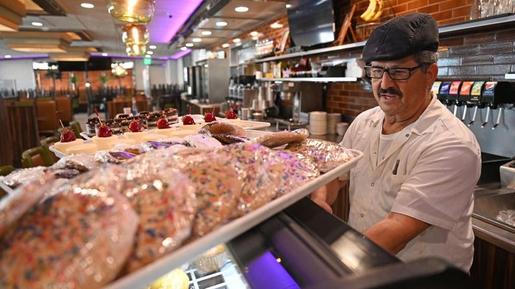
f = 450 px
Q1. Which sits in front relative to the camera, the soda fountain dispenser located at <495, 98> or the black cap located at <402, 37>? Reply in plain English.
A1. Closer: the black cap

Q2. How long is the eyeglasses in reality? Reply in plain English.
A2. Probably 0.17 meters.

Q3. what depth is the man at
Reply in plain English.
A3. It's about 1.21 meters away.

